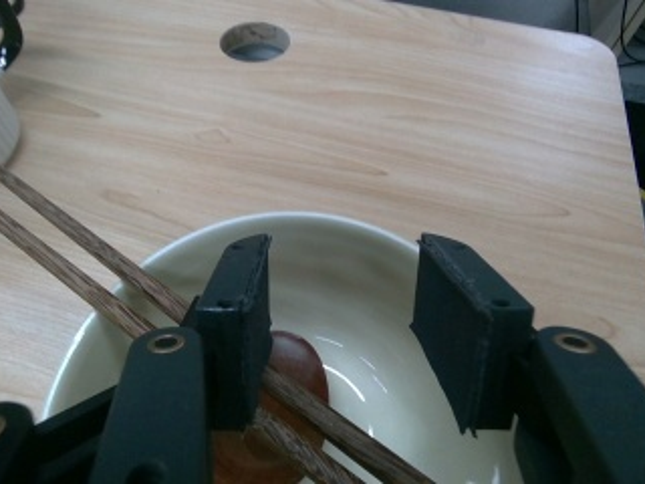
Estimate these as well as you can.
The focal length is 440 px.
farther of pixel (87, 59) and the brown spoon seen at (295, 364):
pixel (87, 59)
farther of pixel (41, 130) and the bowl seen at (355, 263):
pixel (41, 130)
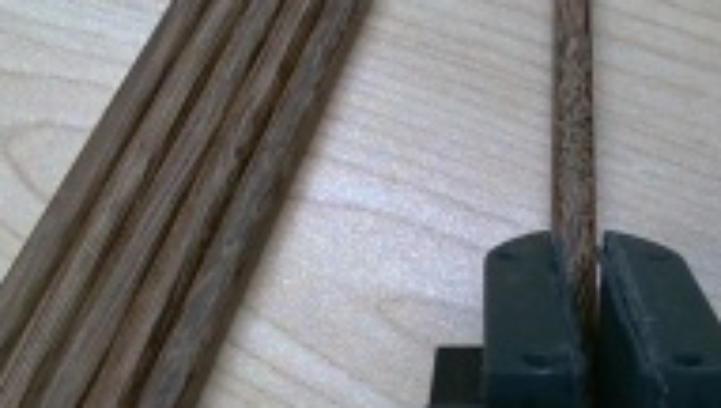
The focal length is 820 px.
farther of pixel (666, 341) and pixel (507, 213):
pixel (507, 213)
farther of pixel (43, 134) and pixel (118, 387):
pixel (43, 134)
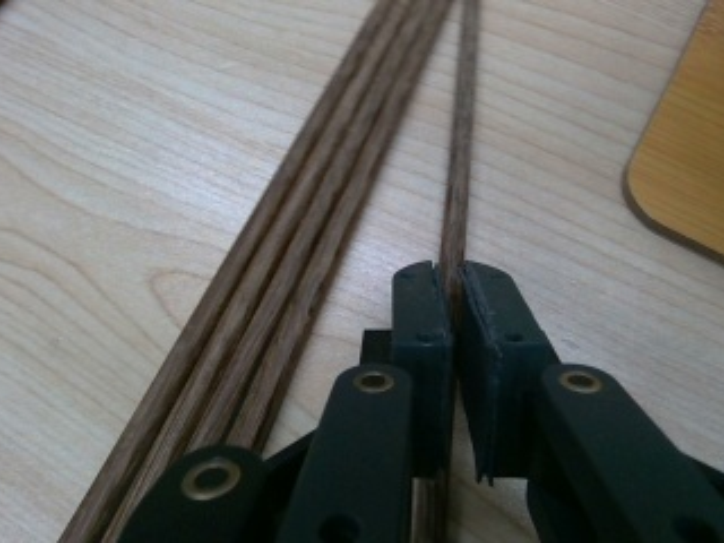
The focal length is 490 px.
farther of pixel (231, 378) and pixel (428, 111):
pixel (428, 111)
